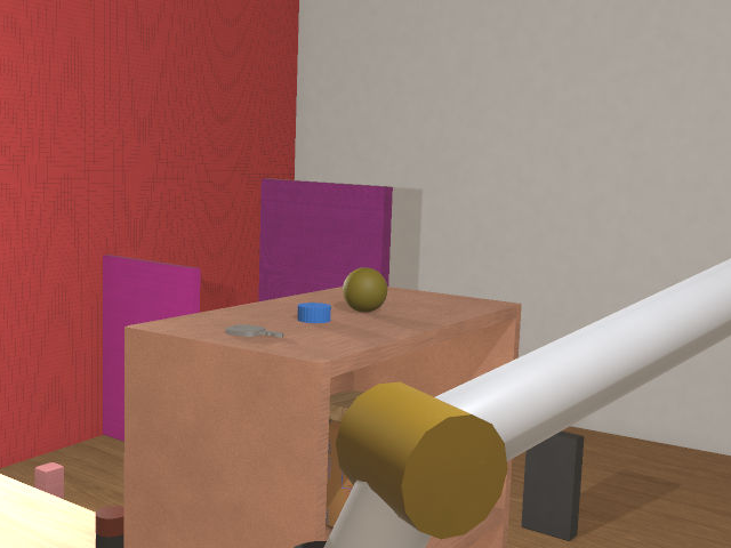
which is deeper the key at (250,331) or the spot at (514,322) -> the spot at (514,322)
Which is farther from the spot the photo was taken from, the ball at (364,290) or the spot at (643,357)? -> the ball at (364,290)
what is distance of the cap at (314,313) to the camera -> about 0.755m
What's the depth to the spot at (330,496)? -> about 0.840m
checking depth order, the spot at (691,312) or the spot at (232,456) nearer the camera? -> the spot at (691,312)
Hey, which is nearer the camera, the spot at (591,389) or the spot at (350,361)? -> the spot at (591,389)
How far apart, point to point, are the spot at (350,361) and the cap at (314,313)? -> about 0.119m
